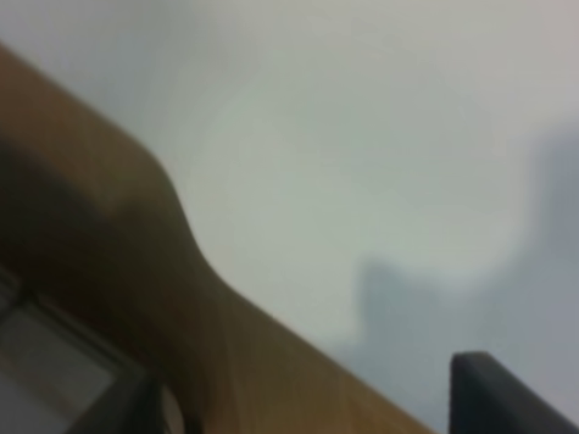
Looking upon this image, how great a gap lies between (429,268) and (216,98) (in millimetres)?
113

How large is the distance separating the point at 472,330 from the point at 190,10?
0.580 ft

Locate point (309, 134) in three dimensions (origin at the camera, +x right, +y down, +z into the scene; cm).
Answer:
(0.8, -3.4, 30.9)

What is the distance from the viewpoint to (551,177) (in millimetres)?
316

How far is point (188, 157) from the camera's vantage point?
0.30 meters

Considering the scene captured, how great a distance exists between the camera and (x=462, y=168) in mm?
313

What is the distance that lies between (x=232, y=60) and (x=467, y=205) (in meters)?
0.12

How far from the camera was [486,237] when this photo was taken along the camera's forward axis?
1.024ft

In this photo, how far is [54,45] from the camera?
0.30m

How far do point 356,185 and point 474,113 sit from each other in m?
0.06

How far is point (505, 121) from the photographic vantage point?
0.32 m

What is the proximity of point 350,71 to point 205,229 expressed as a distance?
0.09 m

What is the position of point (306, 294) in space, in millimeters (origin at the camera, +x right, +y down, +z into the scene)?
(7, 32, 306)

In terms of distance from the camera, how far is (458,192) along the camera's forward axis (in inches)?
12.30

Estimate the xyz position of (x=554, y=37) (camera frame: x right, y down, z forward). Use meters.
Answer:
(0.112, -0.076, 0.319)

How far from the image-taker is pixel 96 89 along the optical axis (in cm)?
30.5

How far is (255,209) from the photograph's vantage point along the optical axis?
0.31 metres

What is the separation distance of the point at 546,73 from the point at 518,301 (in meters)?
0.10
